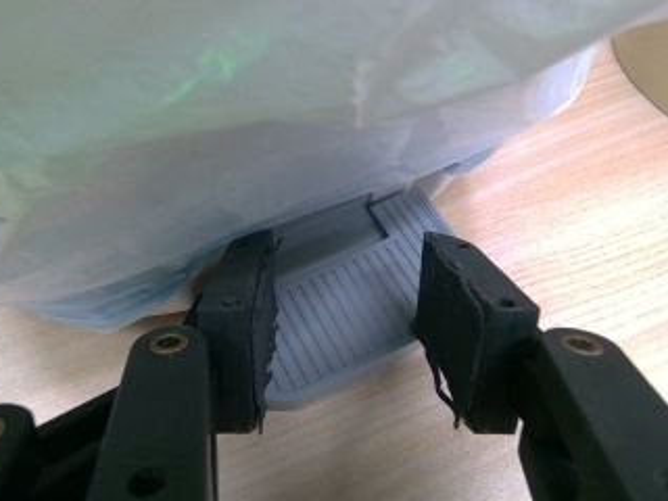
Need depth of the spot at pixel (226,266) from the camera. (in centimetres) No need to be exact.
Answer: 9
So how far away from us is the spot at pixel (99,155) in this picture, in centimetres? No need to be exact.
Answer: 6
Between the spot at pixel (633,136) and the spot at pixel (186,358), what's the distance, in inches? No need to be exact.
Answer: 8
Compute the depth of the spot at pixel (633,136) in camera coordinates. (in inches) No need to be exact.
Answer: 7
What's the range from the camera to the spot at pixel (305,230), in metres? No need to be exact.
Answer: 0.14
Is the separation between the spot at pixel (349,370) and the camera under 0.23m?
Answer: Yep
